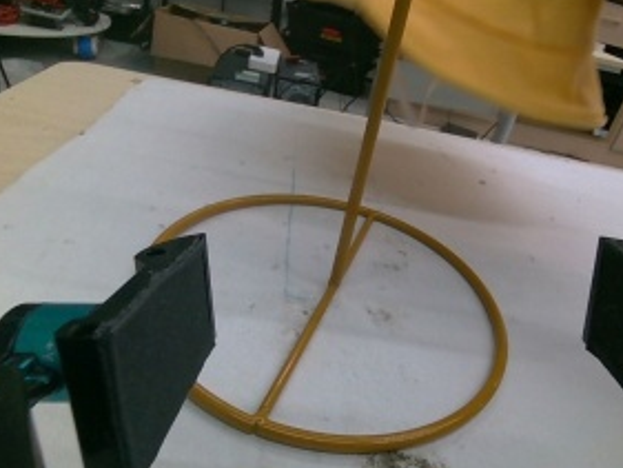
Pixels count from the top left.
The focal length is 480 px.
In this photo, of the spot at 324,9 and the spot at 107,98, the more distant one is the spot at 324,9.
The Euclidean distance from the spot at 107,98 to the spot at 495,282 measures 0.347 metres.
The spot at 495,282 is at a depth of 0.251 metres.
The spot at 508,249 appears at a camera distance of 0.285 metres.
